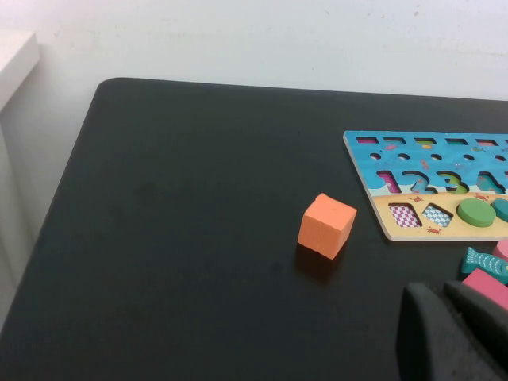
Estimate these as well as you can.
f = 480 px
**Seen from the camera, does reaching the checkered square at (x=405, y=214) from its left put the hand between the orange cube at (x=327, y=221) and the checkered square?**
yes

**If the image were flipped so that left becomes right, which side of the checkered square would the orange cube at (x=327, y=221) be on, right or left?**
right

